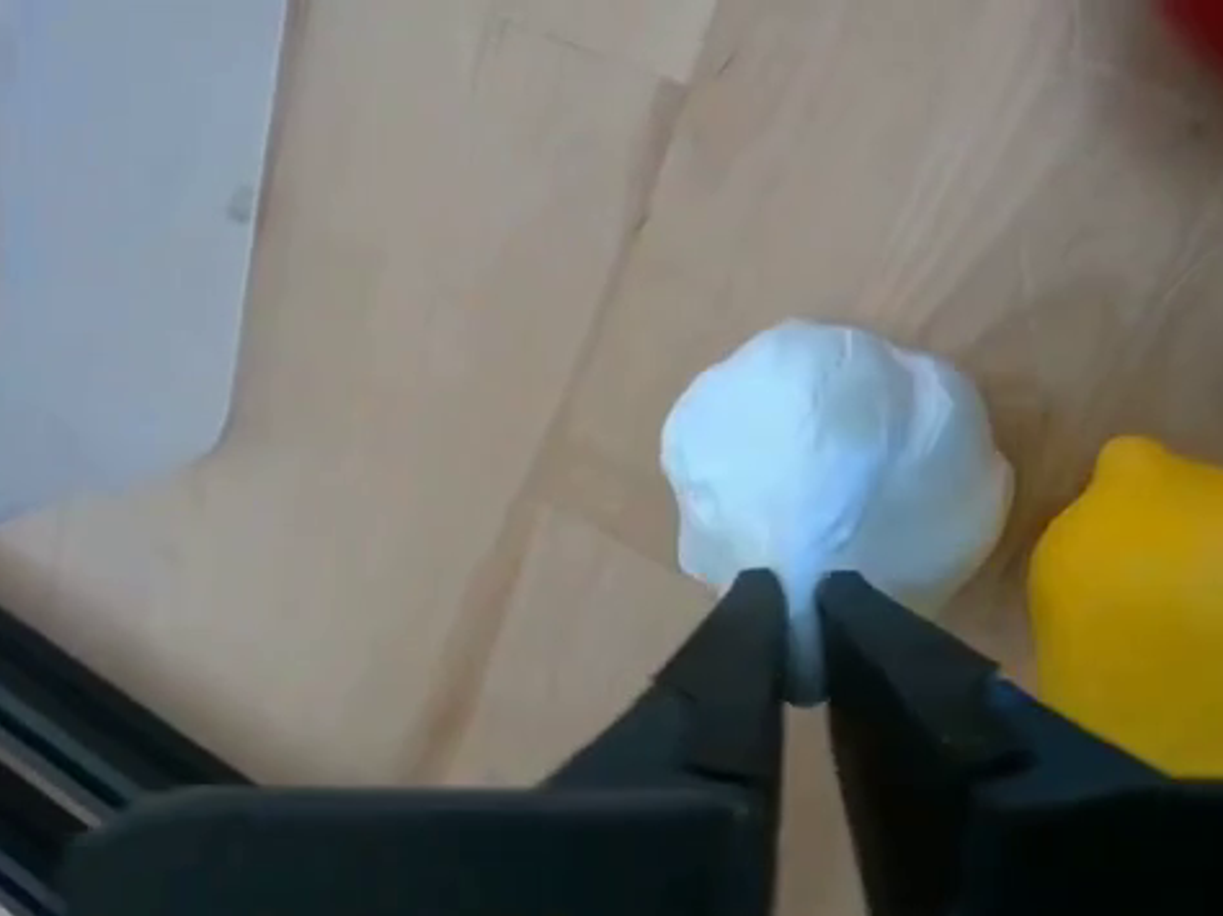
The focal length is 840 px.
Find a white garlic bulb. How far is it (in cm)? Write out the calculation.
Location: (837, 465)
Opposite edges: (729, 357), (936, 608)
Size in the image = sqrt((936 - 729)^2 + (608 - 357)^2) = 325 px
Actual size: about 5.0 cm
Depth = focal length * actual size / size in the image = 840 * 5.0 / 325 = 12.9 cm
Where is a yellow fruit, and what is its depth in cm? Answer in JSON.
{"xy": [1208, 643], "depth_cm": 11.1}
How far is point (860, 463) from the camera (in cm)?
11.9
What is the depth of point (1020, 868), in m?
0.047
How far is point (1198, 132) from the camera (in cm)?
13.7
